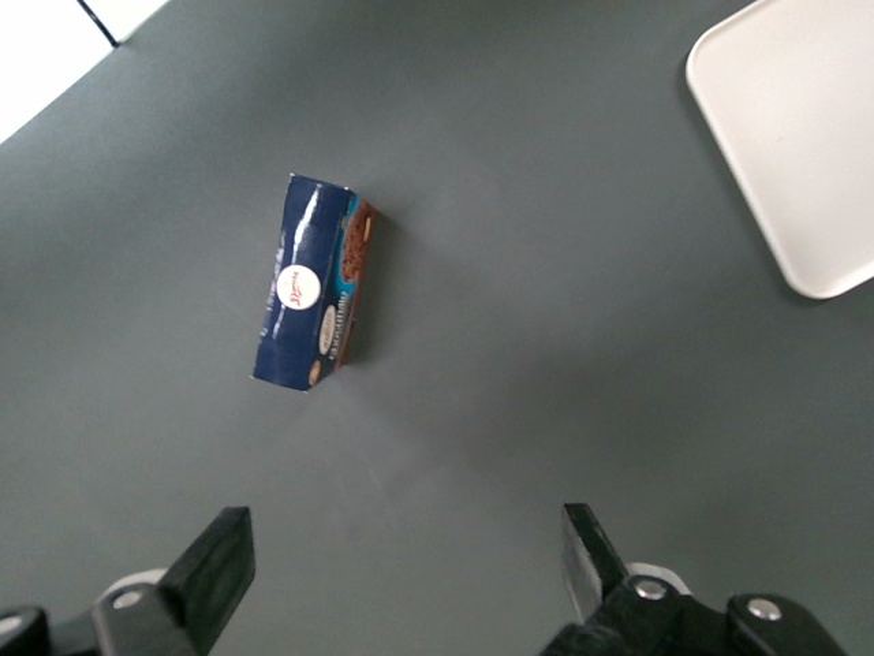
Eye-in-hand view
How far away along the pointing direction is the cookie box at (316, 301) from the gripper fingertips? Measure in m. 0.234
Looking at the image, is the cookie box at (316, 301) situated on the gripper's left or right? left
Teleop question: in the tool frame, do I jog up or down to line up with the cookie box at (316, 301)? up
